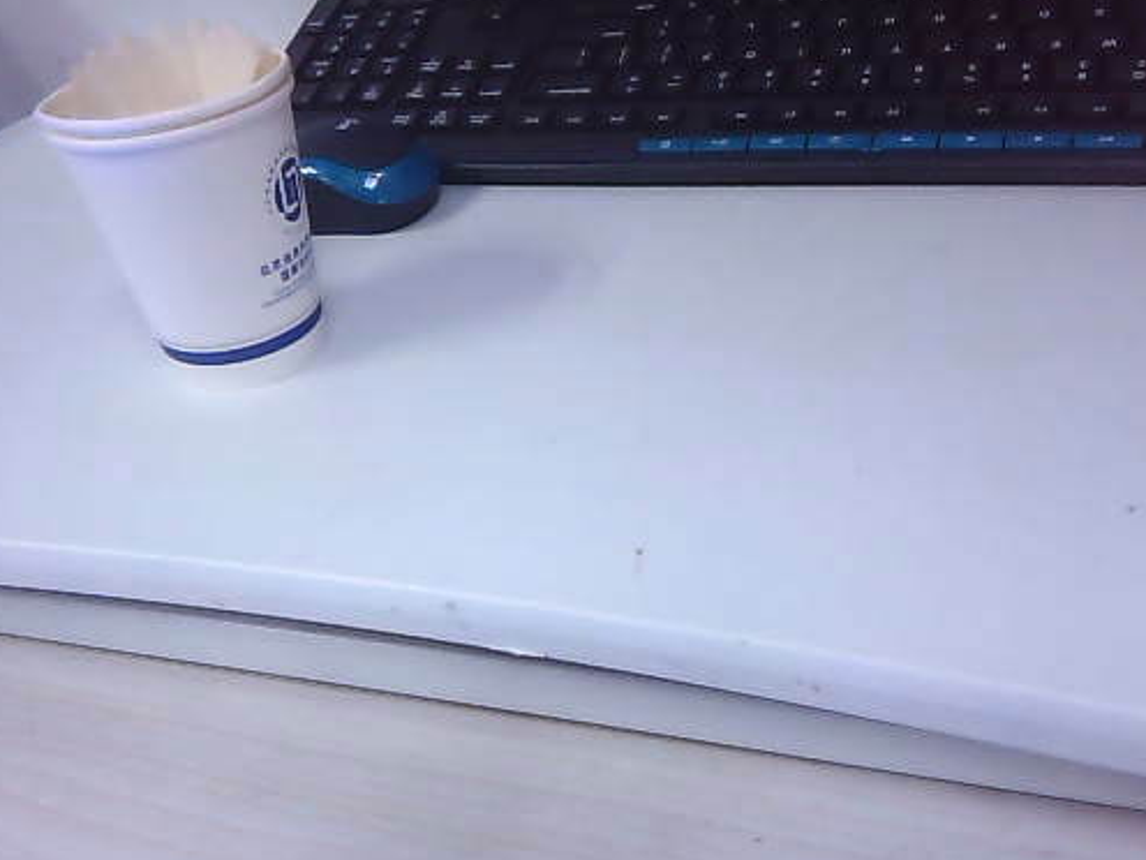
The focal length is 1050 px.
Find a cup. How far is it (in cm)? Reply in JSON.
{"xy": [169, 125], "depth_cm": 28.6}
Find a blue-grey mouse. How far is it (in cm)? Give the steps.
Location: (370, 176)
Opposite edges: (368, 125), (368, 232)
Span in pixels = 232 − 125 = 107 px
Actual span ≈ 4.3 cm
Distance from the camera = focal length × actual span ÷ span in pixels = 1050 × 4.3 ÷ 107 = 42.2 cm
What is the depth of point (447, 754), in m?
0.306
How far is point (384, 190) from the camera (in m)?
0.425
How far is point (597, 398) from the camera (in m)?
0.320
